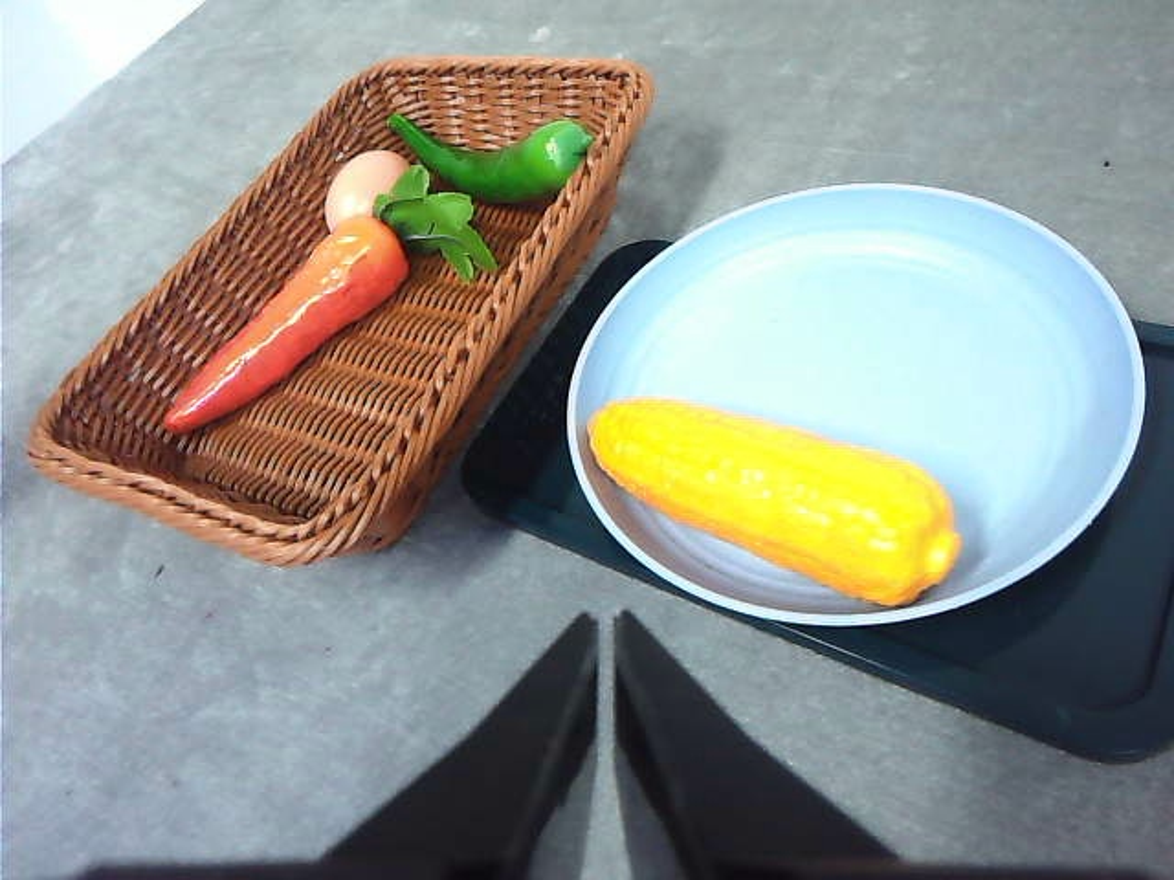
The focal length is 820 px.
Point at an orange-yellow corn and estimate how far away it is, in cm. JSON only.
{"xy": [853, 517], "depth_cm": 24.5}
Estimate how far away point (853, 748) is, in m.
0.252
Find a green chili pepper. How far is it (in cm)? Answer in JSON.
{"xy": [527, 169], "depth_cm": 38.6}
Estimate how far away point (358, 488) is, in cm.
27.9
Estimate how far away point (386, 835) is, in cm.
6.9
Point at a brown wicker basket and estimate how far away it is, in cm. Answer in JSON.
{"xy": [320, 472], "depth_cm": 36.3}
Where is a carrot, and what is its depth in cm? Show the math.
Pixel: (356, 266)
Opposite edges: (178, 432), (394, 233)
Size in the image = sqrt((394 - 178)**2 + (432 - 233)**2) = 294 px
Actual size ~ 13.7 cm
Depth = focal length * actual size / size in the image = 820 * 13.7 / 294 = 38.2 cm
